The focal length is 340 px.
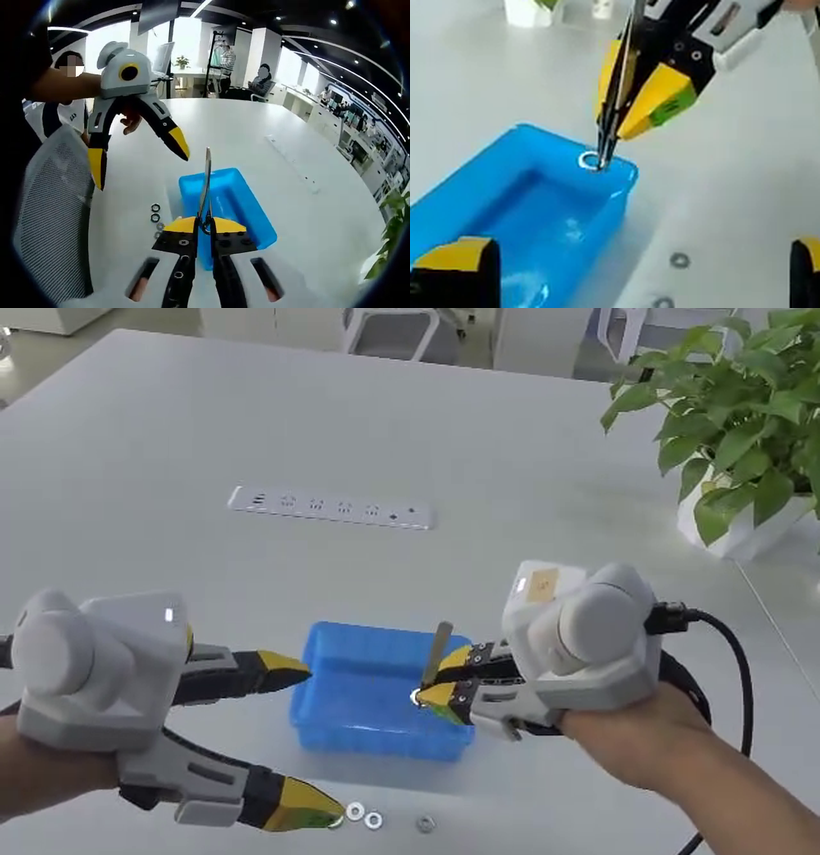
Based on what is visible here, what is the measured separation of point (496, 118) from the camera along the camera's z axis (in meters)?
0.395

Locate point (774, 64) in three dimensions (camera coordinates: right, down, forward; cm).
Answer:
(32.1, -17.2, 60.6)

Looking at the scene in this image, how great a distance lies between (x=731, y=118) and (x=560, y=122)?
0.730ft

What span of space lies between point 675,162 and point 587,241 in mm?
170

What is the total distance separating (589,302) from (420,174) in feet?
0.694

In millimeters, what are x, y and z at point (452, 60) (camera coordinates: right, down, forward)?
(-288, -152, 524)

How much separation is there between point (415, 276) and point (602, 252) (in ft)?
0.638

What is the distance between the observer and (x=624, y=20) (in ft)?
2.481

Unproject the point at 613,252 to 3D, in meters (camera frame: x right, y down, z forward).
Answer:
(-0.002, 0.079, 0.262)

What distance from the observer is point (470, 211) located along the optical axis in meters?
0.259

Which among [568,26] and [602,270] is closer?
[602,270]

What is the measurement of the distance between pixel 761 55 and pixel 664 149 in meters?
0.417

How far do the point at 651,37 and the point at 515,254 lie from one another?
0.620 feet

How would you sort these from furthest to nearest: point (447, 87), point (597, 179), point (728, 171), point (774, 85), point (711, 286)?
1. point (774, 85)
2. point (447, 87)
3. point (728, 171)
4. point (597, 179)
5. point (711, 286)

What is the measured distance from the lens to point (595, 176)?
0.288 meters

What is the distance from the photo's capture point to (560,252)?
25.6 centimetres

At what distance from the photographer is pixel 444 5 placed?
815mm

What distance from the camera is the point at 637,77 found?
19.3cm

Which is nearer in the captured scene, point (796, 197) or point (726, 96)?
point (796, 197)

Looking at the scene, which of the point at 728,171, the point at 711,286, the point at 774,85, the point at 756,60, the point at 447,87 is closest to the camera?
the point at 711,286

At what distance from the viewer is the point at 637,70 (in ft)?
0.631

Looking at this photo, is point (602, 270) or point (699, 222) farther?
point (699, 222)

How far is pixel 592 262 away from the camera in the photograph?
0.244 metres
